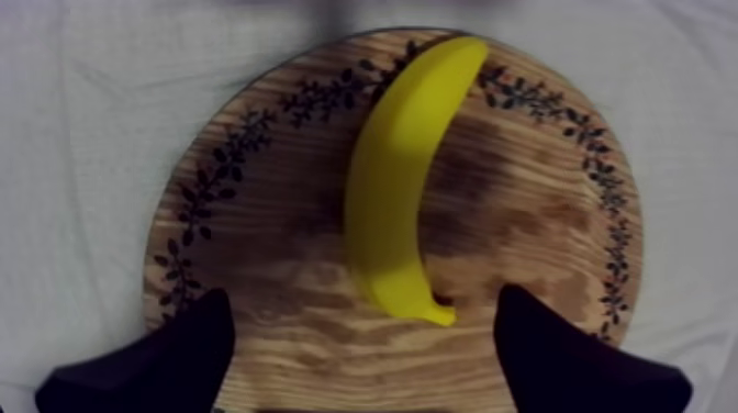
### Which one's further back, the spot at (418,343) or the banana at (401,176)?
the spot at (418,343)

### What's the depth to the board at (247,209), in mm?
197 mm

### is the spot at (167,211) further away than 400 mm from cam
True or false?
false

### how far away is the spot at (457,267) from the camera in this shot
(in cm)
22.9 cm

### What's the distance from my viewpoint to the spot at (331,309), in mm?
221 mm

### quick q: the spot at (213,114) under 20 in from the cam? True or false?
true

